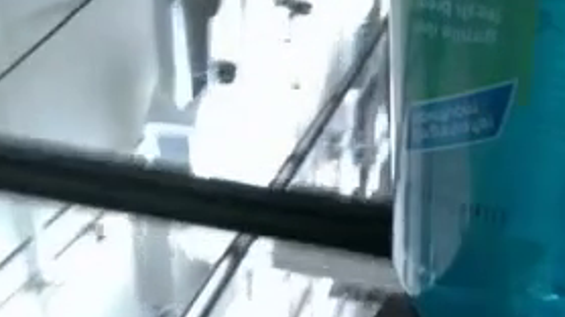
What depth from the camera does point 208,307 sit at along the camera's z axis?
3409mm

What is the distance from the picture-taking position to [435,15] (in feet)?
0.25

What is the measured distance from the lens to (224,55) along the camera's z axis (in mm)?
4493

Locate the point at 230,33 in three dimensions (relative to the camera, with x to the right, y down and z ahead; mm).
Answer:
(-309, -808, 4547)

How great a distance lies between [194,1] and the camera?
375.7 cm

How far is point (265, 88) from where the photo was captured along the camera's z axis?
190.70 inches

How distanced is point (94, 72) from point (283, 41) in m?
1.69

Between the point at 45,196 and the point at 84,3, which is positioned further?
the point at 84,3

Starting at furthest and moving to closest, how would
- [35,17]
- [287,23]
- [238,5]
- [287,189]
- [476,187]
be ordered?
[287,23], [238,5], [35,17], [287,189], [476,187]

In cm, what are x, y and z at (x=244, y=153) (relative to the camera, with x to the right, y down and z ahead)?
(-22.9, -2.8, 459.8)

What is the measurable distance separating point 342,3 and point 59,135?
2.50m

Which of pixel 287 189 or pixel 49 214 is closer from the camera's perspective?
pixel 287 189

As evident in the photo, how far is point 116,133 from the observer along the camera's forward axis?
3.93 m

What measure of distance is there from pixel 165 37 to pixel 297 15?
1552 mm

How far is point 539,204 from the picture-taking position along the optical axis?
7.8cm

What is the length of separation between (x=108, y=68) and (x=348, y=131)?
1.98 metres

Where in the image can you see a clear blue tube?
[513,88]

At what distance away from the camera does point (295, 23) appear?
16.682 feet
